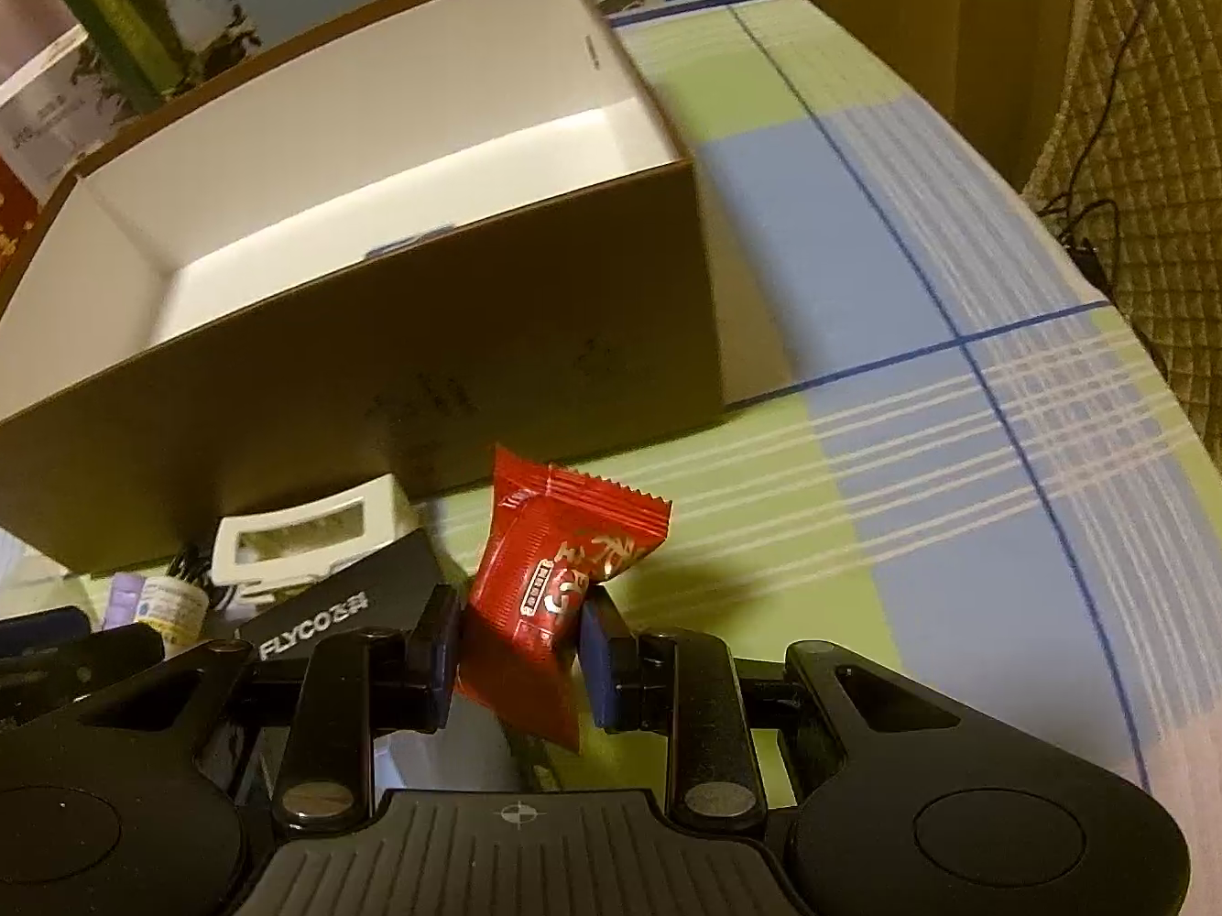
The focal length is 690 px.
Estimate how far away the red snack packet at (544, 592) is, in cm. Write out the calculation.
True size ~ 5.6 cm
Edges: (500, 716), (587, 476)
Apparent size = sqrt((587 - 500)**2 + (716 - 476)**2) = 255 px
Depth = focal length * true size / apparent size = 690 * 5.6 / 255 = 15.2 cm
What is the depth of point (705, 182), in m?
0.330
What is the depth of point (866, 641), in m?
0.194
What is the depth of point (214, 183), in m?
0.397
